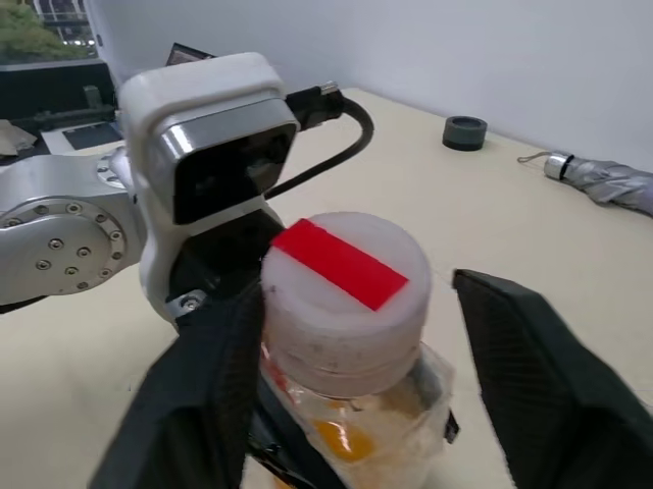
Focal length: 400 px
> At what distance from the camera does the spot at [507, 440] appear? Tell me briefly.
Roughly 7.6 cm.
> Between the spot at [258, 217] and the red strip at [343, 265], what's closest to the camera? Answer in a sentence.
The red strip at [343, 265] is in front.
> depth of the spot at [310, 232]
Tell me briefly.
About 11.2 cm from the camera.
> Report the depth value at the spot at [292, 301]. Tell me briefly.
Depth: 9.8 cm.
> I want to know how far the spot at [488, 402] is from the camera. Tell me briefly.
8.4 cm.
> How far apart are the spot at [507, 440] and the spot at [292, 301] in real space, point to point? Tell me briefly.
Roughly 5.3 cm.
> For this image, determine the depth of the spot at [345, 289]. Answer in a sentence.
I'd estimate 10.0 cm.
